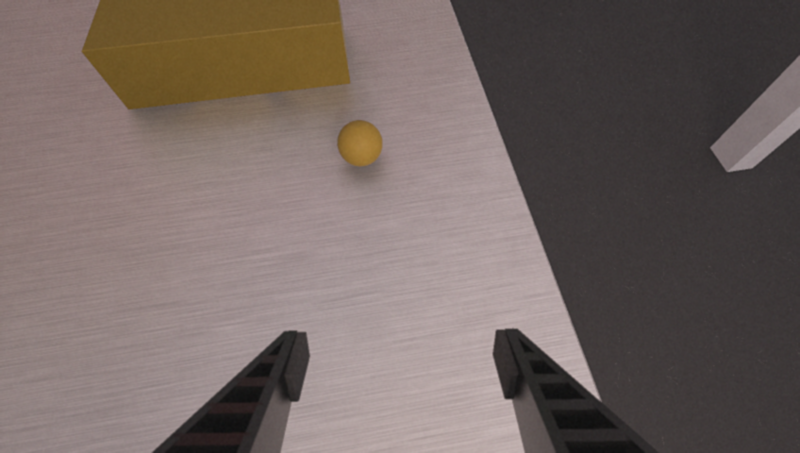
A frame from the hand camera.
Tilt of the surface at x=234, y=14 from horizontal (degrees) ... 0
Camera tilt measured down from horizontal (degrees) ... 61
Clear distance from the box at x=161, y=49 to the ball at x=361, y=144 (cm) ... 8.4
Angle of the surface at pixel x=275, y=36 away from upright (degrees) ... 0
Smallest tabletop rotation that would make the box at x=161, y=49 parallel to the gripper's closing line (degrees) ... 8
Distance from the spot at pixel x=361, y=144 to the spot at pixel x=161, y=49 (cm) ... 21.5
